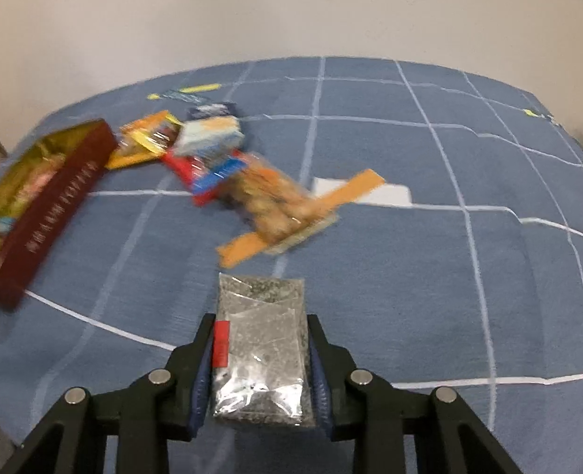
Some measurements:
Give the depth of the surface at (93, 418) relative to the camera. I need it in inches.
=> 2.2
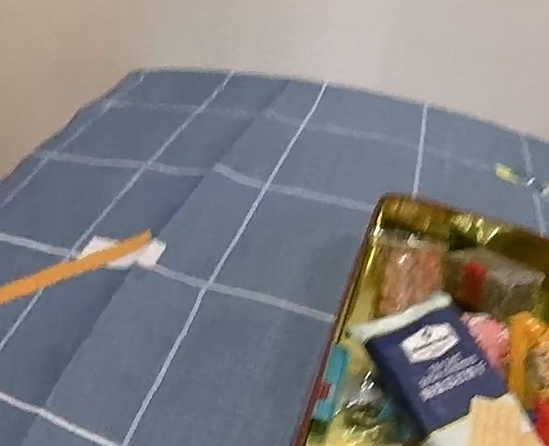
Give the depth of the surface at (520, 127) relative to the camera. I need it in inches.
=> 20.4
